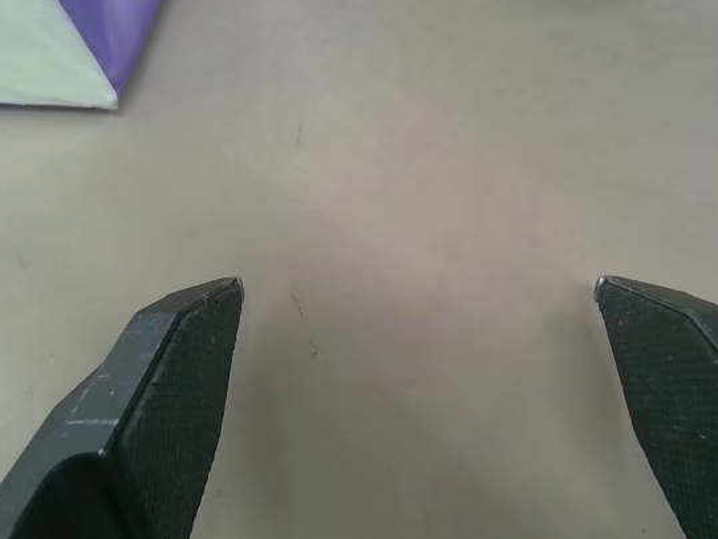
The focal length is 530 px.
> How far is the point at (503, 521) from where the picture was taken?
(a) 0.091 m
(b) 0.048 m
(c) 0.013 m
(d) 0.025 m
(a) 0.091 m
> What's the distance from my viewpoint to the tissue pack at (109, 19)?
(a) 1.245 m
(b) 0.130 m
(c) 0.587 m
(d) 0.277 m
(b) 0.130 m
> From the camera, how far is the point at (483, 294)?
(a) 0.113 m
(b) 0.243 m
(a) 0.113 m
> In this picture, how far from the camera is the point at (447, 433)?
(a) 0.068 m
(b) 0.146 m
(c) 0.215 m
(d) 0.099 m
(d) 0.099 m
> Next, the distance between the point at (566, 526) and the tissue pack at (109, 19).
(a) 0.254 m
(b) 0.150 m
(b) 0.150 m
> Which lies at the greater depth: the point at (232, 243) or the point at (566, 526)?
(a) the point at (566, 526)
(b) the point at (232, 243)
(b) the point at (232, 243)
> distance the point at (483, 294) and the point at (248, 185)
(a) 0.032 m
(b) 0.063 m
(b) 0.063 m
